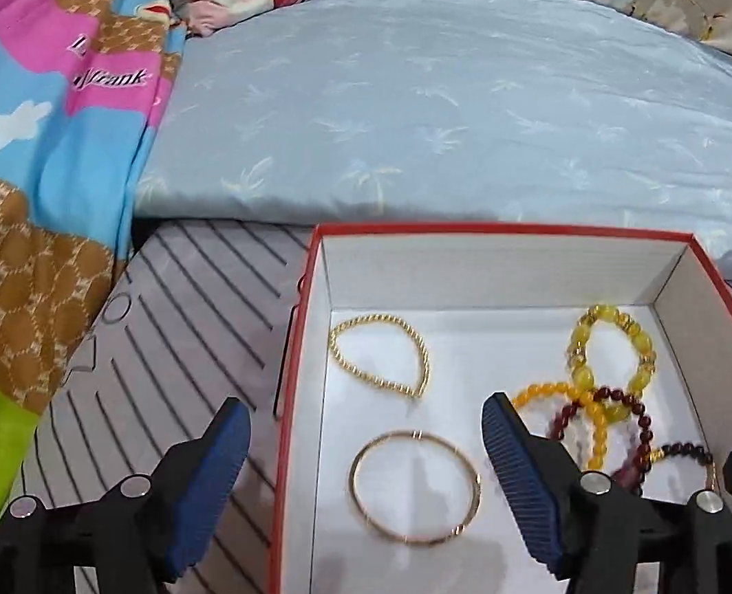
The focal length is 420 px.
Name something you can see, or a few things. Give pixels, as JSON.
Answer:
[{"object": "gold bangle", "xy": [415, 489]}]

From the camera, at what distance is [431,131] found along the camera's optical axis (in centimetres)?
32.1

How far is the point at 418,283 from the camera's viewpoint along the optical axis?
0.232 meters

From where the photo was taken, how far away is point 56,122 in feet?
0.922

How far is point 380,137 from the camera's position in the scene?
1.034ft

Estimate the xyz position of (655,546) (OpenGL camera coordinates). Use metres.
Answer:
(0.057, -0.049, -0.057)

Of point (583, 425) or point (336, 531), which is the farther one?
point (583, 425)

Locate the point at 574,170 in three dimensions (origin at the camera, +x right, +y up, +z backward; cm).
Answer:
(16.2, 9.8, -29.0)

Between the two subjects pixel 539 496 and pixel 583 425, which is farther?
pixel 583 425

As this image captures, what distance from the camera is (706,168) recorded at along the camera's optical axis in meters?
0.309

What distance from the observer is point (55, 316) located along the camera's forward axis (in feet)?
0.818

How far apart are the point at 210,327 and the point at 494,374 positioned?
0.544 feet

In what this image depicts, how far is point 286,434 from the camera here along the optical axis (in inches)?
5.42

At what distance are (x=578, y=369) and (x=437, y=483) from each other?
0.334 ft

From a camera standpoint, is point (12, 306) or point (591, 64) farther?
point (591, 64)

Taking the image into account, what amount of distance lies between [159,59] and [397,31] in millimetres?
335

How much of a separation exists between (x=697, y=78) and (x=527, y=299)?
743 millimetres

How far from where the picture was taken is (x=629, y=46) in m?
0.586
